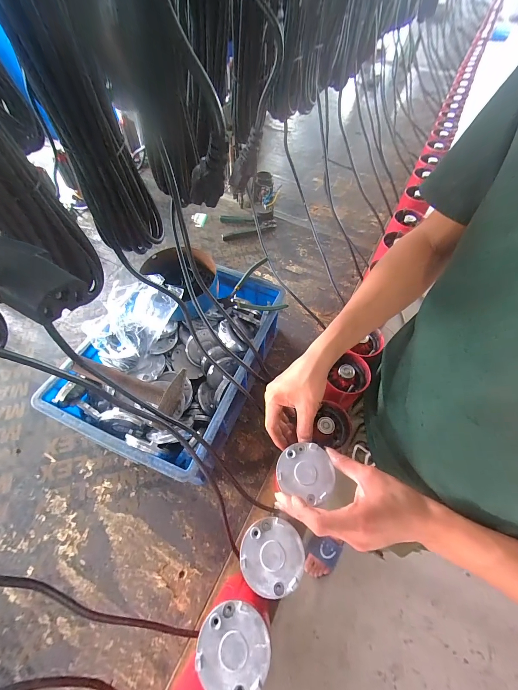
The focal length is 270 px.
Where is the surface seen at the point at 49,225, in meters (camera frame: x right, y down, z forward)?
(-0.179, -0.102, 0.231)

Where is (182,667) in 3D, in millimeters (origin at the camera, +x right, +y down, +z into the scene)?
(-109, 464, 388)

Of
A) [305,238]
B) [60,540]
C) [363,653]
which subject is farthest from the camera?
[363,653]

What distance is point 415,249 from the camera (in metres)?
0.378

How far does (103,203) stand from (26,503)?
0.543 metres

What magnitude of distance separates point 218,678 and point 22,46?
55.4 centimetres

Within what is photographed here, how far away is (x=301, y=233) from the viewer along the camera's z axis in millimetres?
901

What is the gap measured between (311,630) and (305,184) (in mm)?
1722

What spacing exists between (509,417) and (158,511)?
1.718 ft

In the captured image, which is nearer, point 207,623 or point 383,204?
point 207,623

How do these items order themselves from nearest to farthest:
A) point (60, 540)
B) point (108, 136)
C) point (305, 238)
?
point (108, 136) < point (60, 540) < point (305, 238)

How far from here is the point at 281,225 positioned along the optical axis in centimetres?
91.9

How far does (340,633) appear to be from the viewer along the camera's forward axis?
3.330ft

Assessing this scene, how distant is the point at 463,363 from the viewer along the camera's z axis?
0.871ft

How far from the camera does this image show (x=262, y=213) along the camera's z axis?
91.1 centimetres

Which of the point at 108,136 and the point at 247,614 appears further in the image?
the point at 247,614

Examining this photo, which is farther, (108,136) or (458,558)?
(458,558)

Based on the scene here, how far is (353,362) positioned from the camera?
1.569 feet

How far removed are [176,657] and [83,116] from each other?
2.201 ft

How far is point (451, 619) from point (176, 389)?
57.15 inches

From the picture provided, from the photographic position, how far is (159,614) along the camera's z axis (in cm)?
41.5

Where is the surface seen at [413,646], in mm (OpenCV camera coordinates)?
(571, 1118, 1001)

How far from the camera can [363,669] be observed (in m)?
0.964
